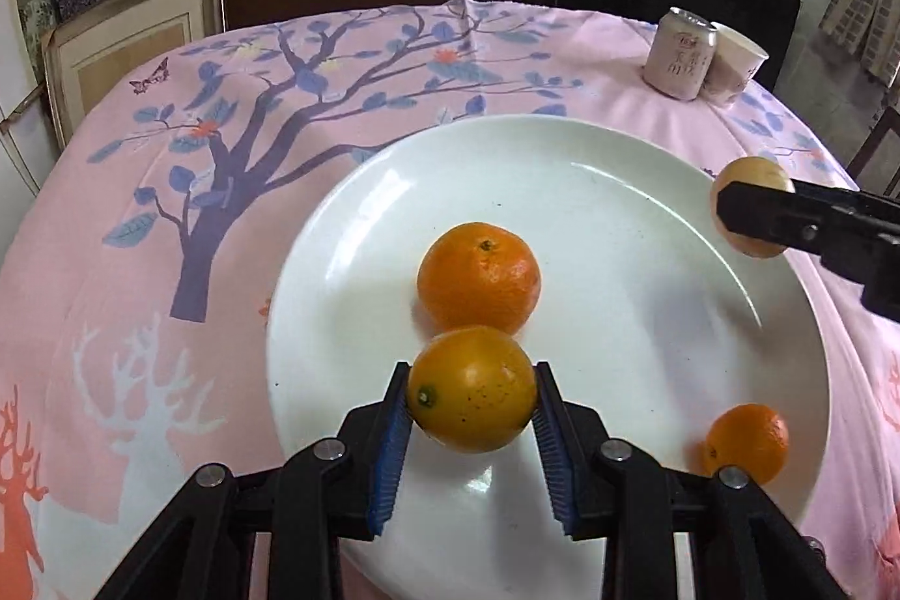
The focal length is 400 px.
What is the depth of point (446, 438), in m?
0.096
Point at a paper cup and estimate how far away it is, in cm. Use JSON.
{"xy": [738, 60], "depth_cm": 30.2}
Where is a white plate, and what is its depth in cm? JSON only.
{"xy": [656, 328], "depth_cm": 17.8}
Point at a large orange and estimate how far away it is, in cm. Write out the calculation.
Location: (478, 274)
Endpoints: (418, 273), (541, 280)
Size in pixels = √((541 - 418)² + (280 - 273)²) = 123 px
Physical size ≈ 4.6 cm
Distance from the camera = focal length × physical size / size in pixels = 400 × 4.6 / 123 = 15.0 cm
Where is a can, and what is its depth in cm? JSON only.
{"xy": [684, 39], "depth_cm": 29.8}
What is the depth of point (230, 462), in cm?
12.6
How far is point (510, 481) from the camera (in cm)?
13.2
